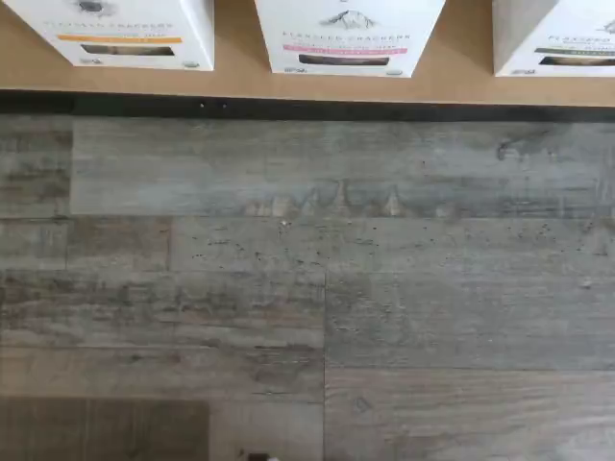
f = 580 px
[INFO] nearer to lens (point (589, 109) / point (301, 15)): point (301, 15)
[INFO] point (465, 245) depth (from camera) (millimetres): 556
[INFO] point (503, 147) camera distance (millimetres): 565
